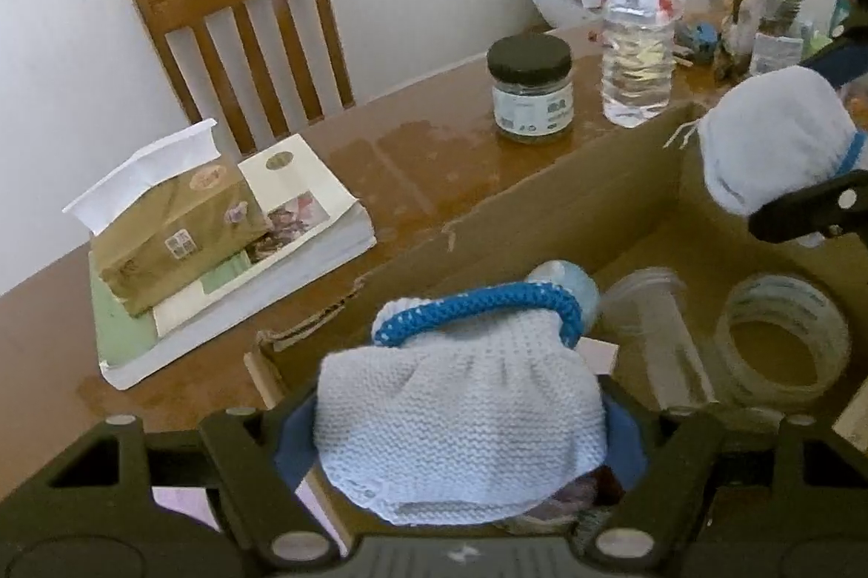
1. If you walked around to the far side and faced the camera, would the black-lidded jar be on your right or left relative to the tape roll?
right
2. Suppose a pointer is wrongly resting on the black-lidded jar instead of the tape roll. To fix it, should it slide left or right in the picture?
right
3. If you rotated this photo by 180 degrees, would the black-lidded jar be the lower of the two, compared with the tape roll?
yes
